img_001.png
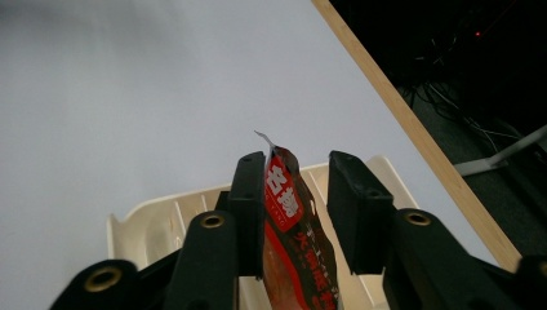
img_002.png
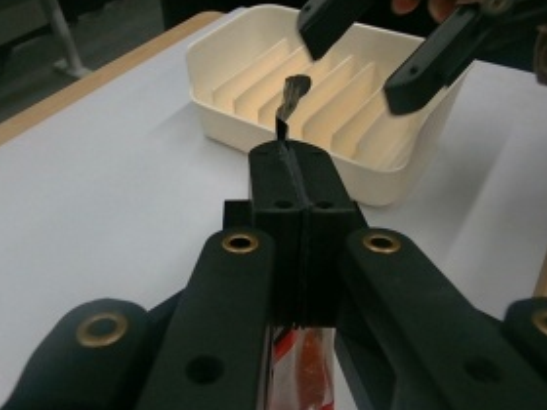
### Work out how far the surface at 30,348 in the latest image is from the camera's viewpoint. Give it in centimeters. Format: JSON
{"answer_cm": 28.9}

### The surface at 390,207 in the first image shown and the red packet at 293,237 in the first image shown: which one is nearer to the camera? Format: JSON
{"answer": "surface at 390,207 in the first image shown"}

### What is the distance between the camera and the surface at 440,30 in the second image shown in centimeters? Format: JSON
{"answer_cm": 15.8}

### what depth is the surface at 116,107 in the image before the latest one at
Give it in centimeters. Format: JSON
{"answer_cm": 32.0}

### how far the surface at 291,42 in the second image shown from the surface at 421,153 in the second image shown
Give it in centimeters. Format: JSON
{"answer_cm": 19.7}

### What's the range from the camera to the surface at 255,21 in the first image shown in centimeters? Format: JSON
{"answer_cm": 48.7}

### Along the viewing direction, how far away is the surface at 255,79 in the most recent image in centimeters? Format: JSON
{"answer_cm": 42.8}

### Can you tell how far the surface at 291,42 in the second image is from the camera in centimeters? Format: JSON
{"answer_cm": 45.6}

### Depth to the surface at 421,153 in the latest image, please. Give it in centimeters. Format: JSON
{"answer_cm": 35.3}

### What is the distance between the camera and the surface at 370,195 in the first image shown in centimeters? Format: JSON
{"answer_cm": 7.4}

